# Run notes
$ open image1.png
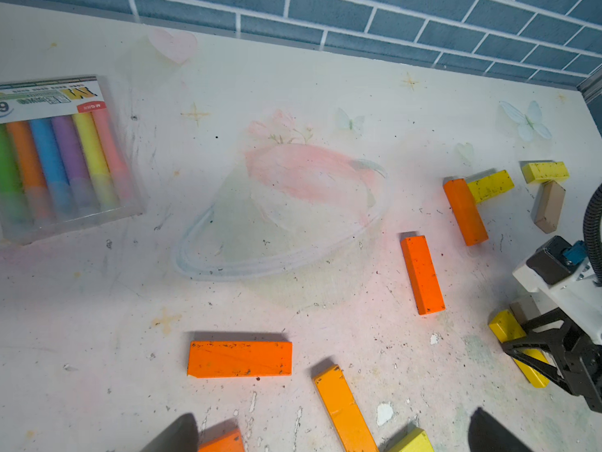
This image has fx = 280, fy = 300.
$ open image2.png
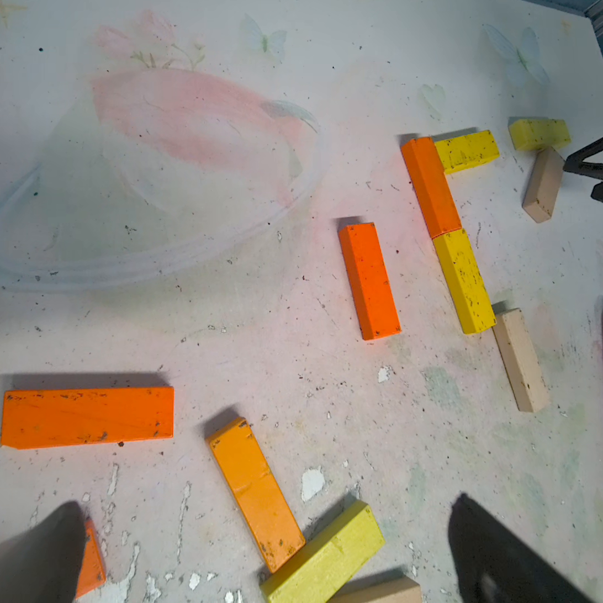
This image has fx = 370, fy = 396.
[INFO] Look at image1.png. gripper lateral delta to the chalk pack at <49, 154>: Left by 25.4cm
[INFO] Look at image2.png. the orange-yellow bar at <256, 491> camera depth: 23.8cm
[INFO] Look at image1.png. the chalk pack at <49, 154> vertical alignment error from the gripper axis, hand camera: Up by 5.4cm
